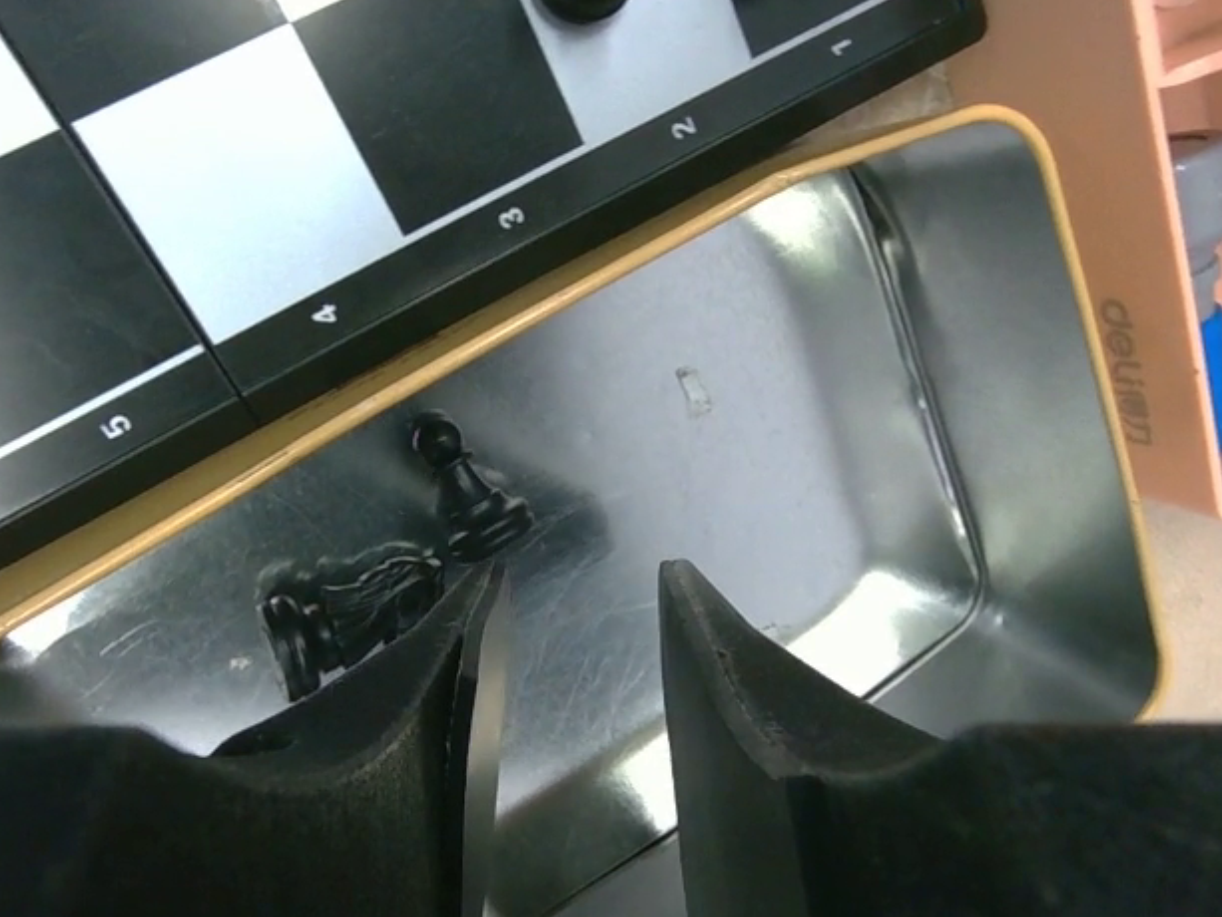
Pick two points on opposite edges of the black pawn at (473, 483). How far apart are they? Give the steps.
Physical size ≈ 2.5 cm
Endpoints: (451, 419), (498, 552)
Size in pixels = √((498 - 451)² + (552 - 419)²) = 141 px
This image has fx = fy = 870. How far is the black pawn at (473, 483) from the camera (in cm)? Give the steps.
Distance = focal length · physical size / size in pixels = 870 · 2.5 / 141 = 15.4 cm
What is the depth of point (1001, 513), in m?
0.177
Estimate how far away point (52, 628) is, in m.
0.137
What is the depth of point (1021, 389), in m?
0.151
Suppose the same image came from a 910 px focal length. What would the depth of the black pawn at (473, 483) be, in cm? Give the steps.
Distance = focal length · physical size / size in pixels = 910 · 2.5 / 141 = 16.1 cm
